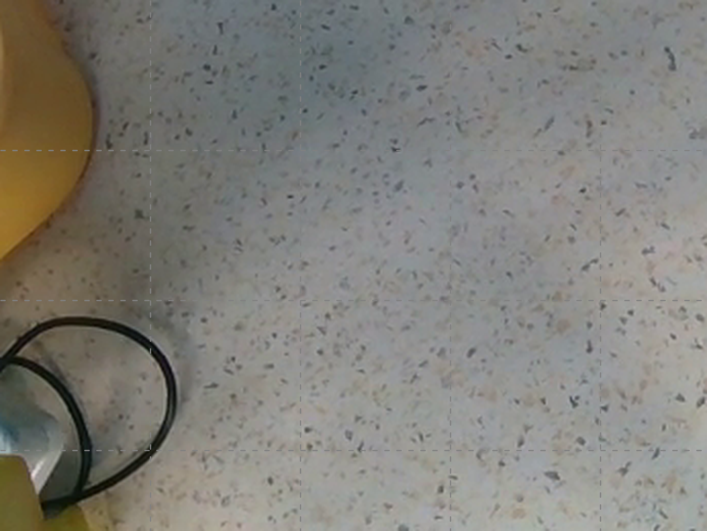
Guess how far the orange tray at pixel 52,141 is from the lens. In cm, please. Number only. 27.3
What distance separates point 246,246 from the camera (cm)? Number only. 28.2
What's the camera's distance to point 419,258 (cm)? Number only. 26.0
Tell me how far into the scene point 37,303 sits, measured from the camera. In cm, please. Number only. 31.0
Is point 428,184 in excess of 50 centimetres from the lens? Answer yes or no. No.
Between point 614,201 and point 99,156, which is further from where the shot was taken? point 99,156
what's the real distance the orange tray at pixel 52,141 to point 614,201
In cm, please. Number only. 18.5
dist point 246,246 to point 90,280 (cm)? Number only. 6.4
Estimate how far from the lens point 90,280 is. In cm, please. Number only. 30.3
